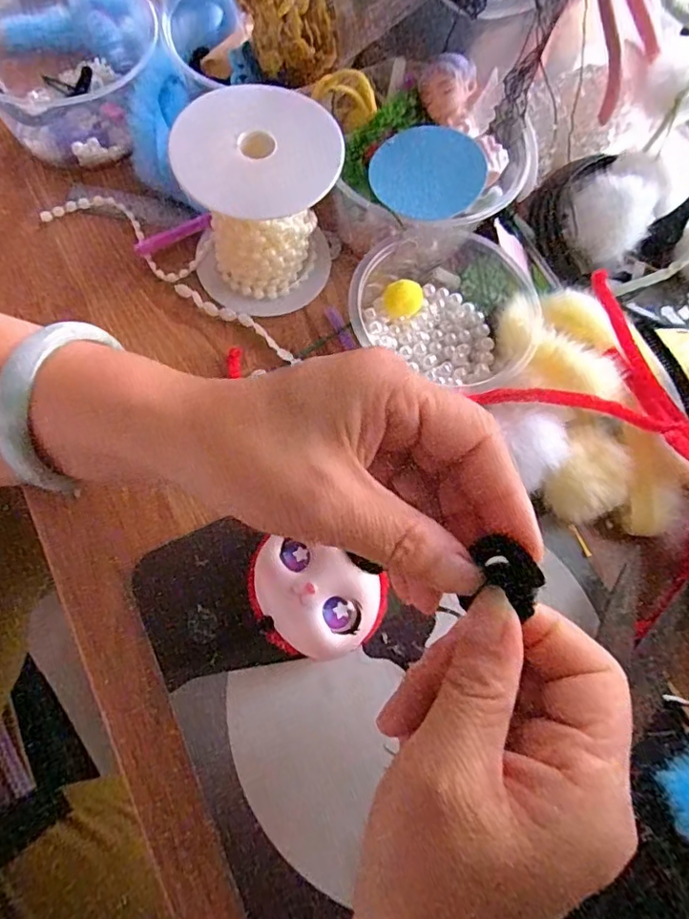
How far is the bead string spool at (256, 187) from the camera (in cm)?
29.0
